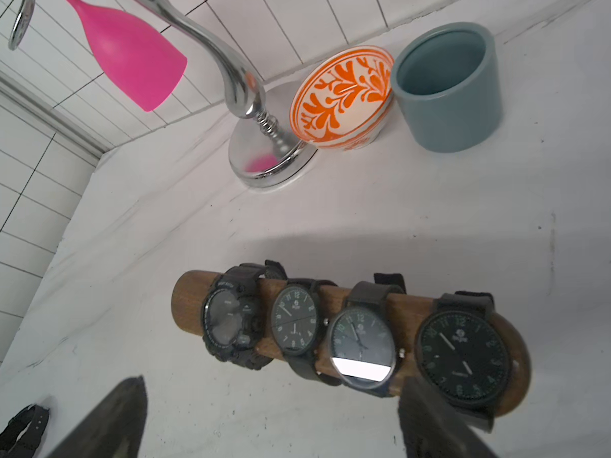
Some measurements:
- With respect to the gripper's fingertips, which is closer: the blue-grey cup seen at column 445, row 69 or the watch seen at column 296, row 315?
- the watch
- Which way does the watch seen at column 296, row 315 need to move relative to the camera to reach the orange-and-white patterned bowl seen at column 343, row 98, farther or closer?
- farther
- left or right: which way does the orange-and-white patterned bowl seen at column 343, row 98 go to reach the blue-grey cup seen at column 445, row 69?
- right
- The orange-and-white patterned bowl seen at column 343, row 98 stays where it is. Does the watch seen at column 296, row 315 need to move up or down in the image to get there?
- up
